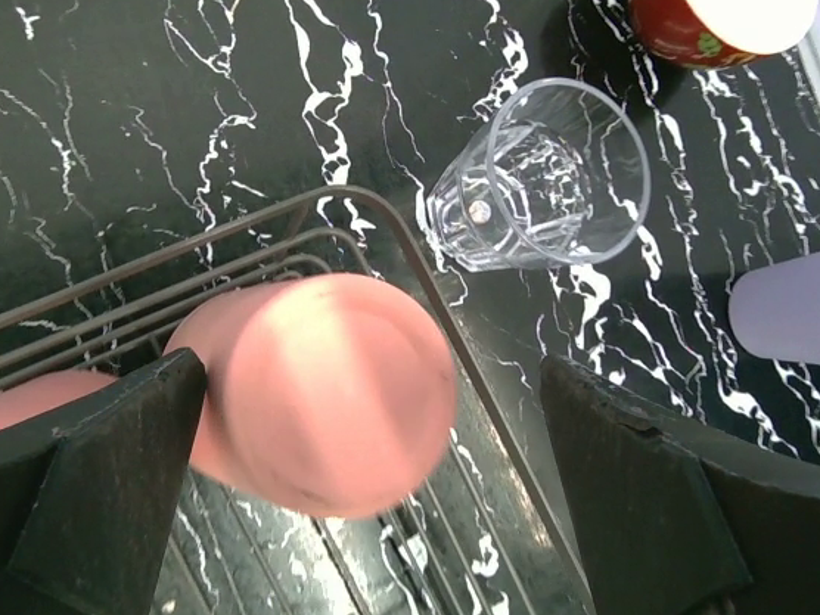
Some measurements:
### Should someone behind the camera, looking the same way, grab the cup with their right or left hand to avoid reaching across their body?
Right.

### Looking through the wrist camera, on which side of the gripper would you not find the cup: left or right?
Left.

